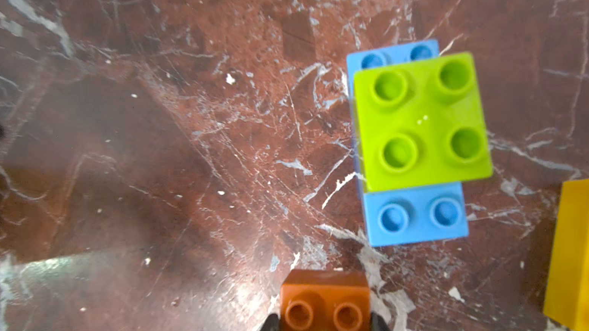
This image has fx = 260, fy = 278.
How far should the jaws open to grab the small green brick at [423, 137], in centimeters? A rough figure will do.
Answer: 3 cm
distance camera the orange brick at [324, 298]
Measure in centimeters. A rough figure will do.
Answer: 9 cm
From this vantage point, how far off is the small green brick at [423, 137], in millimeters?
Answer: 65 mm
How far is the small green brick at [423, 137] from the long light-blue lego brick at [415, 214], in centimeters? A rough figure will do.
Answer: 3 cm
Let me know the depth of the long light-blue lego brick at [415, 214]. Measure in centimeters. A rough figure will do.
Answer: 8 cm
